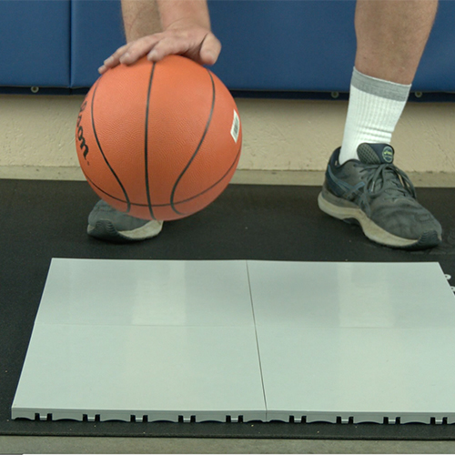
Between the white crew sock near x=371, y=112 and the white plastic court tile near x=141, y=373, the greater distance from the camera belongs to the white crew sock.
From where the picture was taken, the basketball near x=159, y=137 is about 132 cm away.
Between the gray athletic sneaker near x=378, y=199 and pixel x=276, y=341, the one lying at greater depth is the gray athletic sneaker near x=378, y=199.
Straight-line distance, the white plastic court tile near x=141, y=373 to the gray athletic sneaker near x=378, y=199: 62 cm.
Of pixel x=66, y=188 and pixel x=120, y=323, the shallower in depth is pixel x=120, y=323.
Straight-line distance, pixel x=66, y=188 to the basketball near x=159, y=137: 64 cm.
